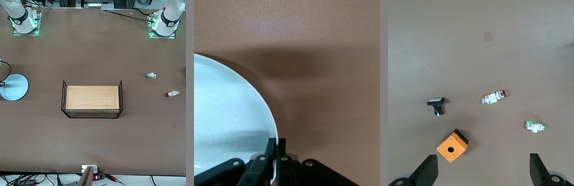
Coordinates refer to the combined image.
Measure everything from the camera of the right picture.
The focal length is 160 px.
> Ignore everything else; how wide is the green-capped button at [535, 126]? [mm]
38 millimeters
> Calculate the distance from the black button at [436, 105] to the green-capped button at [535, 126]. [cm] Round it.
35 centimeters
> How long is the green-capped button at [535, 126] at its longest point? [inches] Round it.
3 inches
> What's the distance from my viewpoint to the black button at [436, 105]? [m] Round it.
0.53 meters
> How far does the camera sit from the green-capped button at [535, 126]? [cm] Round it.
54 centimeters
